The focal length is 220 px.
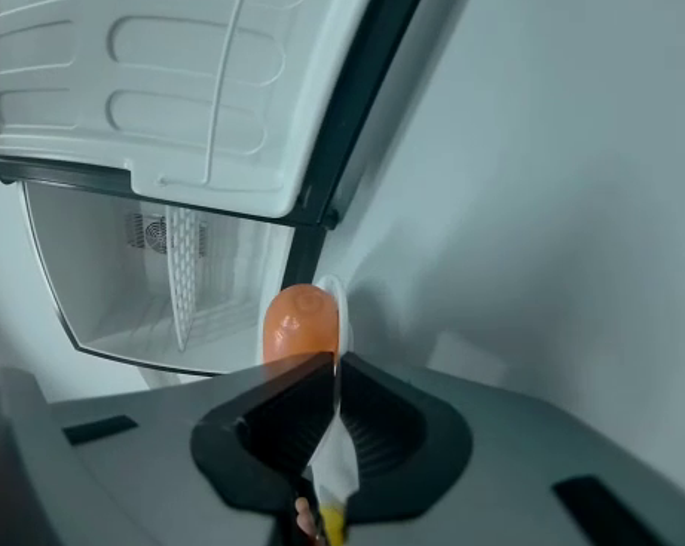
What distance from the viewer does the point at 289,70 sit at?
0.405 ft

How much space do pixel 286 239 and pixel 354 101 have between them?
0.628ft

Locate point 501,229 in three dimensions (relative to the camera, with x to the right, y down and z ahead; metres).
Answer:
(0.079, -0.020, 0.098)

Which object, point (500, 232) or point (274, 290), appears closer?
point (500, 232)

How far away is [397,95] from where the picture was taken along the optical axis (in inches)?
6.51

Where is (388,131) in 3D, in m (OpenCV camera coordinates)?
(0.043, -0.129, 0.180)

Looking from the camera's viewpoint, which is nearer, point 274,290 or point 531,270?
point 531,270

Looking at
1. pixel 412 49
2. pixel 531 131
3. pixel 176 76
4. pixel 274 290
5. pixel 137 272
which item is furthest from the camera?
pixel 137 272

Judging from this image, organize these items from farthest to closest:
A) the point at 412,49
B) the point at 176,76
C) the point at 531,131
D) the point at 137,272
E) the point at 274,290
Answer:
the point at 137,272, the point at 274,290, the point at 412,49, the point at 176,76, the point at 531,131

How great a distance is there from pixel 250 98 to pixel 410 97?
0.130 m

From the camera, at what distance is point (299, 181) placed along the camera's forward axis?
0.485ft

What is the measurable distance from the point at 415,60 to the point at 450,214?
0.146 meters

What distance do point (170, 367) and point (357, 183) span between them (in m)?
0.498

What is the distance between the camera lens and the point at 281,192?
0.164m

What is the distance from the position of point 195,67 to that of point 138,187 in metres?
0.099

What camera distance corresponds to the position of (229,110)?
5.39 inches

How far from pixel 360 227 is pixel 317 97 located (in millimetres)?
134

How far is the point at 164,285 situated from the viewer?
498 mm

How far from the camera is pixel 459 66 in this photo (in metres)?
0.102

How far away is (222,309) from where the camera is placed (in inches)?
21.58

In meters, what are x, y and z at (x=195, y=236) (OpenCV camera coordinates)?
(-0.305, -0.070, 0.412)

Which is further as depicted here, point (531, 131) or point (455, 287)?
point (455, 287)

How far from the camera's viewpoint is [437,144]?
13.1cm
